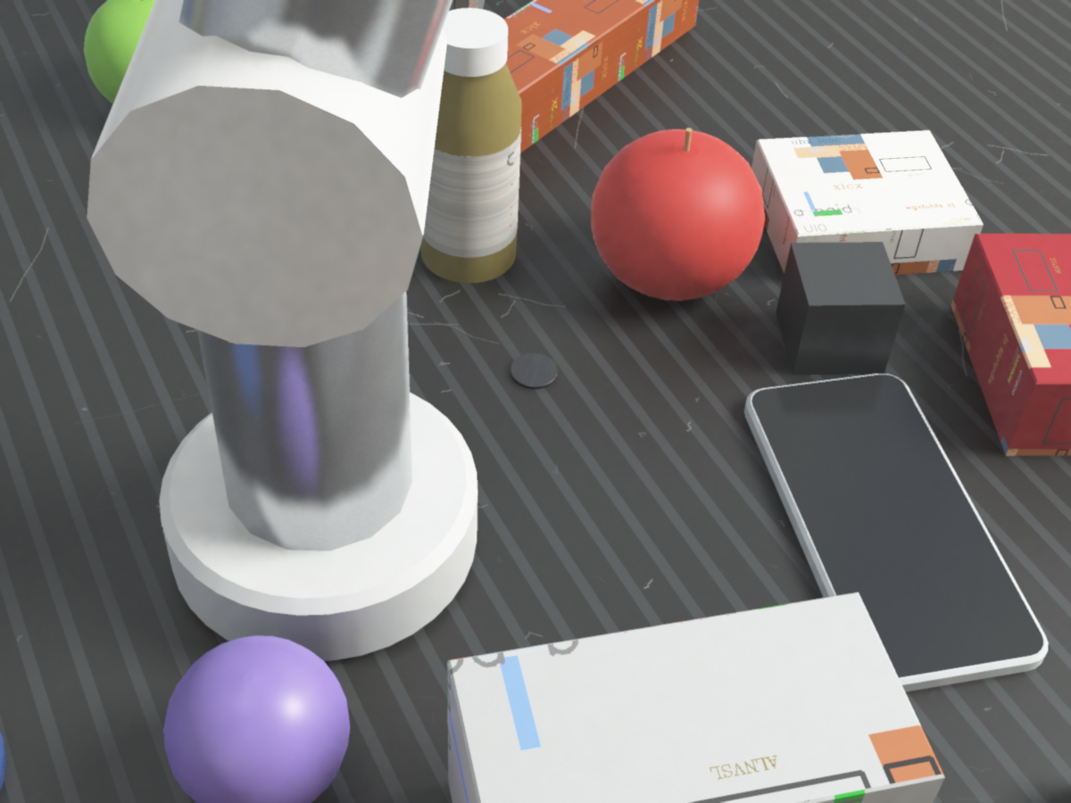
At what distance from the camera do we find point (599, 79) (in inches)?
28.92

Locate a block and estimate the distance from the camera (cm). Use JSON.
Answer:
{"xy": [839, 308], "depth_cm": 57.7}

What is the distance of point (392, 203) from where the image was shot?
35.9 cm

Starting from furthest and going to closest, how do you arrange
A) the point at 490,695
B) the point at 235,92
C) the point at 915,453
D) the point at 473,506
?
the point at 915,453 > the point at 473,506 > the point at 490,695 > the point at 235,92

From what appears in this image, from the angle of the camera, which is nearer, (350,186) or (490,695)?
(350,186)

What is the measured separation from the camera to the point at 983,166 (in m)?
0.71

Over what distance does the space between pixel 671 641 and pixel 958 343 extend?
26.6cm

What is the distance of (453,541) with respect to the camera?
49.3 centimetres

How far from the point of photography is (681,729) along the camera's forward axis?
399 millimetres

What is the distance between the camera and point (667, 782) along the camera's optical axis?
15.26 inches

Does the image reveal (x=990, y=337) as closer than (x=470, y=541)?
No

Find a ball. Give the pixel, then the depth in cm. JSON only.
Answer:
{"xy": [256, 724], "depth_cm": 41.6}

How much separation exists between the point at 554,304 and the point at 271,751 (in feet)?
0.89

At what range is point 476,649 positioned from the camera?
501mm

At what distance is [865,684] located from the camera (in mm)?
412

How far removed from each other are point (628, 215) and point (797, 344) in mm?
89

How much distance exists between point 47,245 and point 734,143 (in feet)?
1.10

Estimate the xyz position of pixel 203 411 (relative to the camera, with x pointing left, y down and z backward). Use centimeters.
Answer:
(13.4, 0.4, -57.5)

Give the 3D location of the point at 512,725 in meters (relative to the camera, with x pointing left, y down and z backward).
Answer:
(0.006, 0.091, -0.398)
